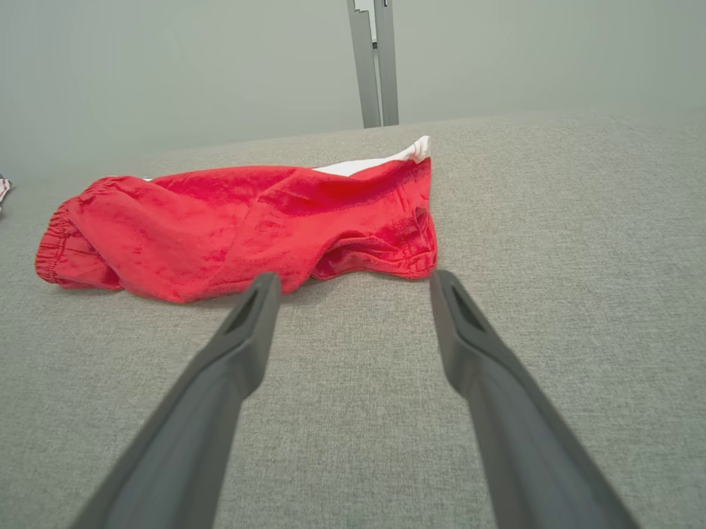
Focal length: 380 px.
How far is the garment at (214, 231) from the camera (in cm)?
29.4
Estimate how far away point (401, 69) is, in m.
0.727
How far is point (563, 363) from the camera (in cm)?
19.8
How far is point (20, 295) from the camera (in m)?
0.312
